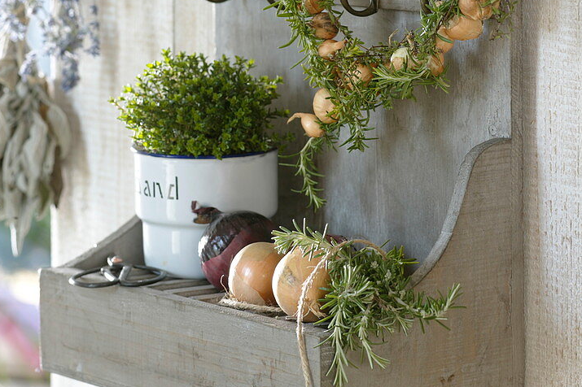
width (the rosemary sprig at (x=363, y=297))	0.1 metres
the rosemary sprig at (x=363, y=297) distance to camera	1.7 metres
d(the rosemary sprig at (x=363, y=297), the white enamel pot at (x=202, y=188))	0.3 metres
